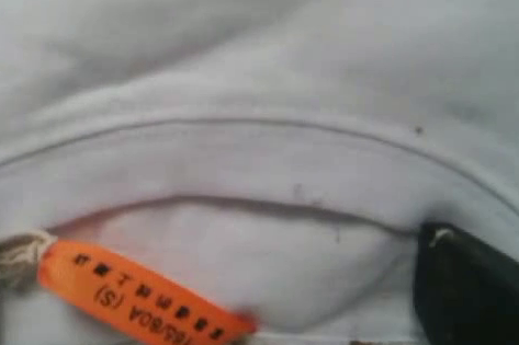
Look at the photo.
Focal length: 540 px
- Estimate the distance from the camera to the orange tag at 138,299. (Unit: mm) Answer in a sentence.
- The orange tag at 138,299 sits about 111 mm away.
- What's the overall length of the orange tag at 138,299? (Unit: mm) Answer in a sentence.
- It's 45 mm long.
